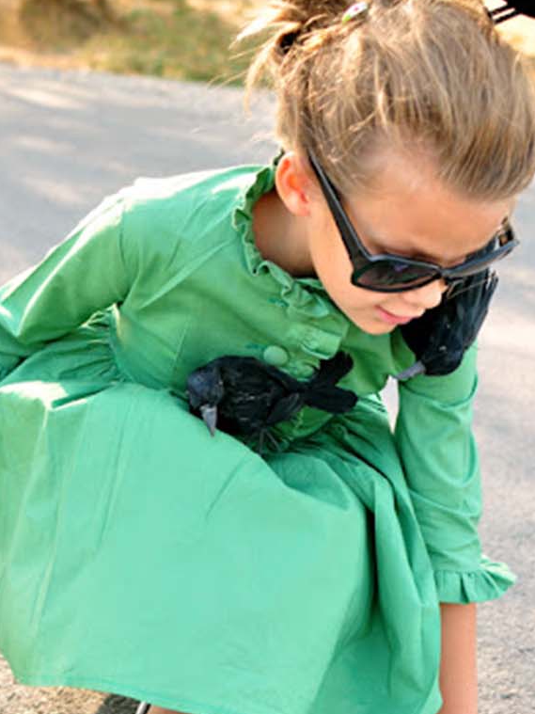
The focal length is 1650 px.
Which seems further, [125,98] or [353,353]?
[125,98]

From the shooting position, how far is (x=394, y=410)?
3.53m

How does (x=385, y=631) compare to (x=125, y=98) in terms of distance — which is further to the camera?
(x=125, y=98)

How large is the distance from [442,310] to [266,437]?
11.2 inches

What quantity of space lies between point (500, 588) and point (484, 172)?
61 centimetres

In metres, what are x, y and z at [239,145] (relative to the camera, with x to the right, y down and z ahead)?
(-0.10, -0.78, 6.02)

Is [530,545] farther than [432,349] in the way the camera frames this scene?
Yes

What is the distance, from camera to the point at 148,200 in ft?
6.98

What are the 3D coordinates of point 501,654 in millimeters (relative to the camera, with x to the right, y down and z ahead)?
(359, 454, 2551)

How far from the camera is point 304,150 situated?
6.31 ft

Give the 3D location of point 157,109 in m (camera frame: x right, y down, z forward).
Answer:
(-0.45, -1.01, 6.73)

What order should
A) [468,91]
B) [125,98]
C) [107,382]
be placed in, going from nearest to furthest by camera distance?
[468,91] < [107,382] < [125,98]

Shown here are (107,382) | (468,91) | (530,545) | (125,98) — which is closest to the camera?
(468,91)

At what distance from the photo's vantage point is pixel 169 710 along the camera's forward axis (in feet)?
6.89

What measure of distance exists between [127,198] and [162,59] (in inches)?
269

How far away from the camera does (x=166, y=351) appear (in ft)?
7.05

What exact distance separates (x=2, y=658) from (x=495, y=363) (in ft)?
5.89

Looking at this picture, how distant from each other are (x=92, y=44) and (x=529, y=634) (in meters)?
8.04

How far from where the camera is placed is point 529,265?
4790mm

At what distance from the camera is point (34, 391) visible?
207 cm

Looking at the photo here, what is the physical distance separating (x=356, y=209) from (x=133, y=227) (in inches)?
13.9

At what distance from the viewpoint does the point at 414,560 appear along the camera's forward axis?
2.10 m

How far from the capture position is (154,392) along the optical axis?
2007 millimetres
